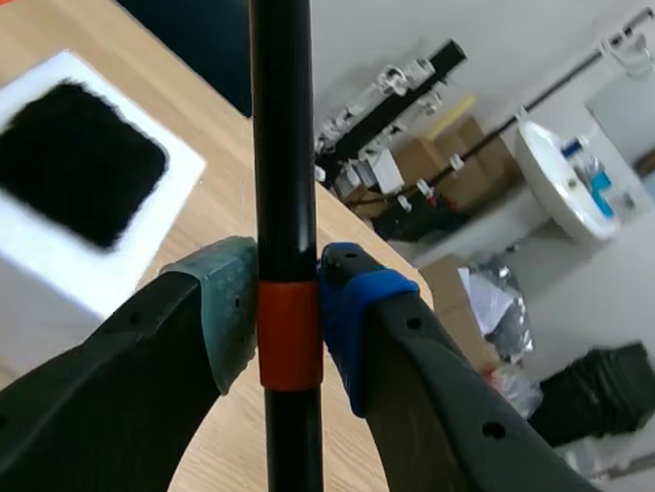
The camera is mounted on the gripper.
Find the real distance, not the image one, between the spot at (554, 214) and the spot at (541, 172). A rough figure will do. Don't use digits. nineteen centimetres
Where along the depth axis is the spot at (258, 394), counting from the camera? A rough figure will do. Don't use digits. forty centimetres
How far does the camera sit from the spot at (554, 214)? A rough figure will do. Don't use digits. two hundred twelve centimetres
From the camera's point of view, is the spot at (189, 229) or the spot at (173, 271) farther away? the spot at (189, 229)
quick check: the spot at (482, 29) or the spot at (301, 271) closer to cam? the spot at (301, 271)
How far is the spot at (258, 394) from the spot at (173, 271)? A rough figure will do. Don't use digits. thirty-two centimetres
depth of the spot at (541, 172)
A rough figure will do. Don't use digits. two hundred five centimetres
